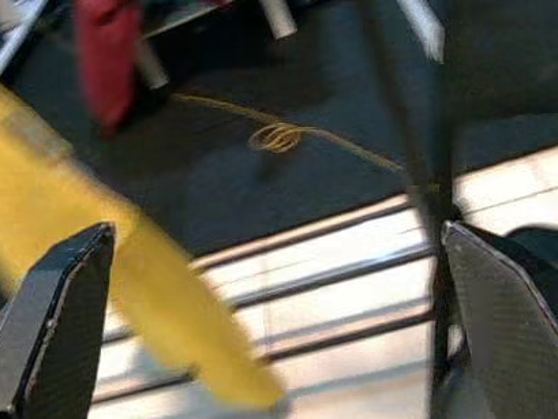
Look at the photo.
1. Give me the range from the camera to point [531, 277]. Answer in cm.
9.1 centimetres.
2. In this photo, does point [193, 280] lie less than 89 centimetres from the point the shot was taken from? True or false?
True.
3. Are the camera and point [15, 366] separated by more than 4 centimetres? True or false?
True.
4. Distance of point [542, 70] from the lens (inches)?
14.6 inches.
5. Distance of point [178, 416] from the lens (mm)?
911 millimetres.
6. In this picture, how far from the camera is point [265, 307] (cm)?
102.5 centimetres.
